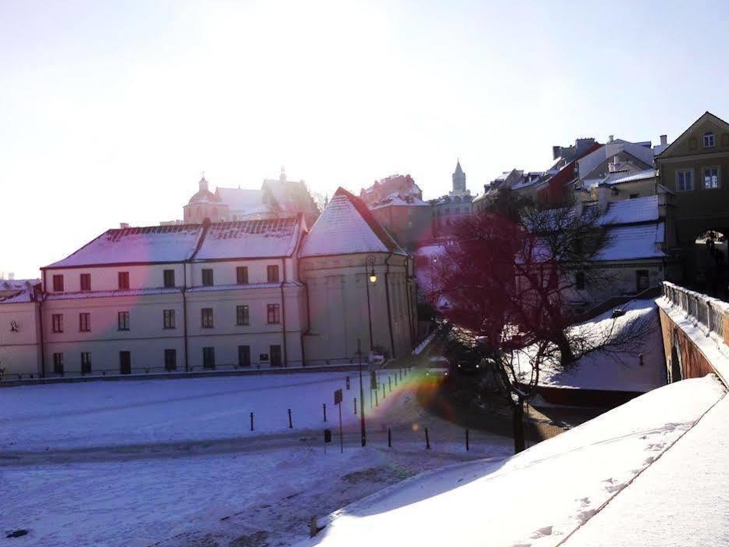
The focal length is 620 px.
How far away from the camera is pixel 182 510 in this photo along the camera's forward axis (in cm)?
1763

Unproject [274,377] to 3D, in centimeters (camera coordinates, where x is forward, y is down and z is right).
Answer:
(3788, 635, -547)

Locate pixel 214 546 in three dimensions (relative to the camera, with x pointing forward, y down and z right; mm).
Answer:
(15243, 6662, -3662)

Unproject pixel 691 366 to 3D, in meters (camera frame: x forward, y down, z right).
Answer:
(15.59, 2.33, 8.17)

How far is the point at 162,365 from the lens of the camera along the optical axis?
139 ft

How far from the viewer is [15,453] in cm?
2422

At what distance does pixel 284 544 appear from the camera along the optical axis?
15.2 meters

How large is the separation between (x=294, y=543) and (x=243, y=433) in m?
11.6

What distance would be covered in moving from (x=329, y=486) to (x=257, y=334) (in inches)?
907

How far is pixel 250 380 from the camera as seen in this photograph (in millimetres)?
37249

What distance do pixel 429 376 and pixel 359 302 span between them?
8.17 m

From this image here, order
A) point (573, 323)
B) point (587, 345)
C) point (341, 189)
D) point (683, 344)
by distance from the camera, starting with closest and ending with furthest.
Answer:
point (683, 344), point (587, 345), point (573, 323), point (341, 189)

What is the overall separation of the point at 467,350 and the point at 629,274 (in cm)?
1594

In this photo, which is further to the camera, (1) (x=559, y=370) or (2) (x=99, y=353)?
(2) (x=99, y=353)

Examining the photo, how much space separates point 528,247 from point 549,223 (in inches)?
246

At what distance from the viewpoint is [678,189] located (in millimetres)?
46567

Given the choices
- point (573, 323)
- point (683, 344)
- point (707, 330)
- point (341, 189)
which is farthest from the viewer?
point (341, 189)

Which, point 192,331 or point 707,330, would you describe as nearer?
point 707,330

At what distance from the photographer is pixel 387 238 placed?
46.5 m

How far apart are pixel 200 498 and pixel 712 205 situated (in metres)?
42.7

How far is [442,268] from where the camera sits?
1857 inches

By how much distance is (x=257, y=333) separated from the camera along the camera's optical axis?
41.6 m

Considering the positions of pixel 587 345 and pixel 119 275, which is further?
pixel 119 275
